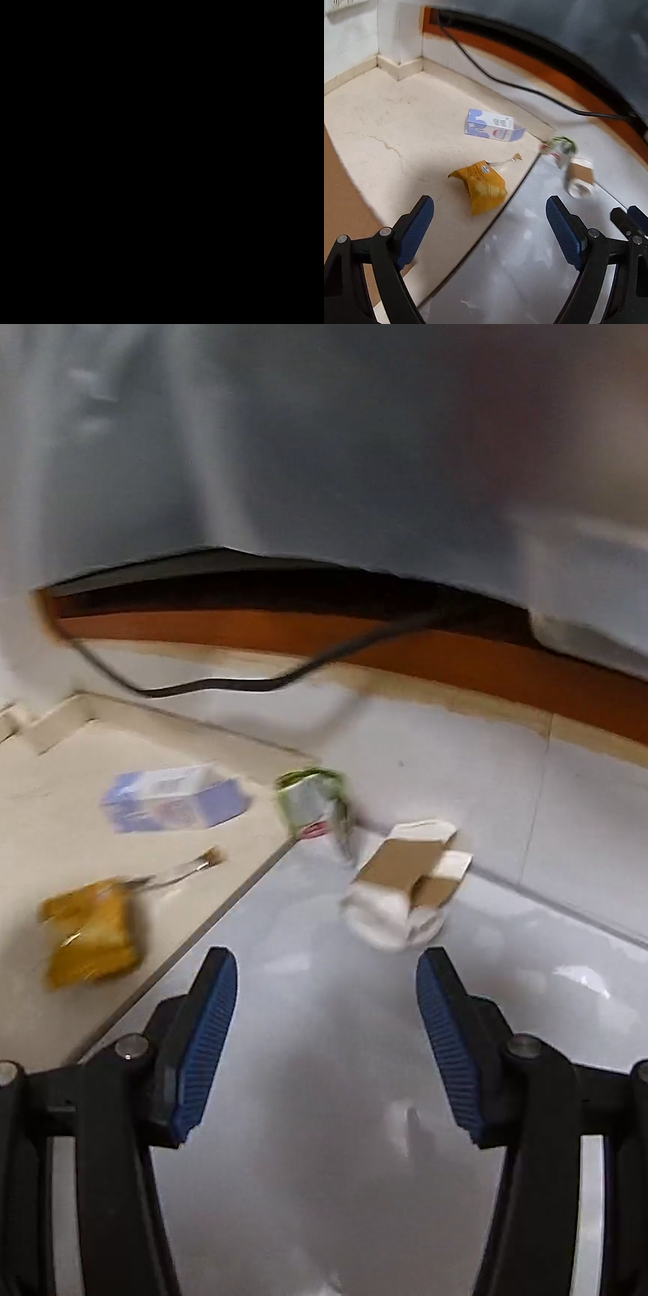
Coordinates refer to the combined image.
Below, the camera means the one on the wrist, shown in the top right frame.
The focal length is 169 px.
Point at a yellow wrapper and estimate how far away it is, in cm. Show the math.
Position in the image: (482, 184)
Edges: (468, 166), (495, 208)
Size in pixels = √((495 − 468)² + (208 − 166)²) = 50 px
Real size ≈ 6.7 cm
Distance from the camera = focal length × real size / size in pixels = 169 × 6.7 / 50 = 22.6 cm
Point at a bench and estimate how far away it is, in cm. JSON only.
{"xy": [393, 133], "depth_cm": 27.3}
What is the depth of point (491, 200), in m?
0.208
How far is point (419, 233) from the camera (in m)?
0.086
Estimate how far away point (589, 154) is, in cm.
28.8
